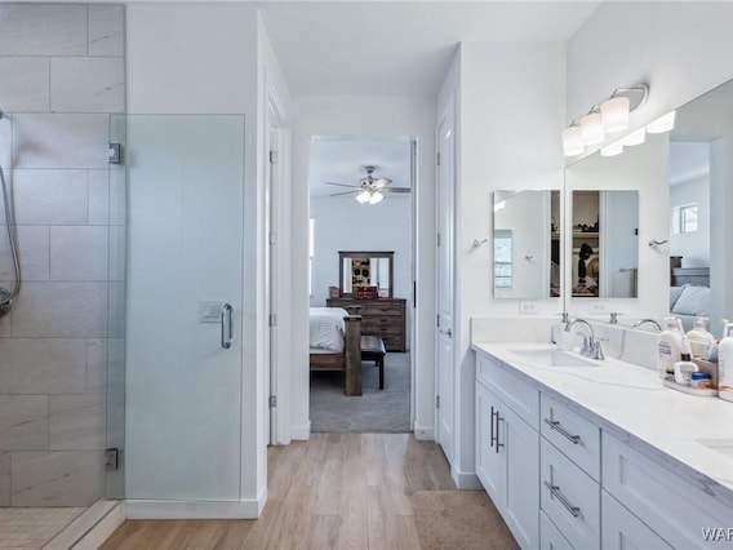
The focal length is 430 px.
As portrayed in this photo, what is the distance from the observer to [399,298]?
7277mm

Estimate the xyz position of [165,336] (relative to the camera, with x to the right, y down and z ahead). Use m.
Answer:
(-1.06, 0.32, 2.25)

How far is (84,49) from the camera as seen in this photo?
2.23m

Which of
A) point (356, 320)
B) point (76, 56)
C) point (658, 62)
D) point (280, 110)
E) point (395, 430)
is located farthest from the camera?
point (356, 320)

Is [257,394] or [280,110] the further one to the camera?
[280,110]

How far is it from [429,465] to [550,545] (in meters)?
1.33

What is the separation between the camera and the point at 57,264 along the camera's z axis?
2218 millimetres

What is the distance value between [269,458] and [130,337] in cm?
131

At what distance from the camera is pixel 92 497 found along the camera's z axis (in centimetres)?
221

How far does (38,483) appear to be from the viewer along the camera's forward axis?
2209mm

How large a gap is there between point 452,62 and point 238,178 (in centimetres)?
159

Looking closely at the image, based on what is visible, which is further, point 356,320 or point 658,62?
point 356,320

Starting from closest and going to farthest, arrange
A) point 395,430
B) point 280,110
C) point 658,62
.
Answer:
point 658,62 → point 280,110 → point 395,430

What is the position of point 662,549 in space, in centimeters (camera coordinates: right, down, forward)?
(68, 63, 99)

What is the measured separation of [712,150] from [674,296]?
57cm

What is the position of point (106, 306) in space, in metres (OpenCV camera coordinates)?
(-1.37, 0.17, 2.24)

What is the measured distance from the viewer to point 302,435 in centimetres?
328

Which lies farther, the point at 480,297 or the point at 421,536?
the point at 480,297

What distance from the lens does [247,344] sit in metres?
2.24

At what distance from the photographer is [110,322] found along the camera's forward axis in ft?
7.34

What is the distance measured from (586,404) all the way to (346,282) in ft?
20.4

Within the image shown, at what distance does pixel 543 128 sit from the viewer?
8.41 ft

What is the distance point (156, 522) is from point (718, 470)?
239 cm
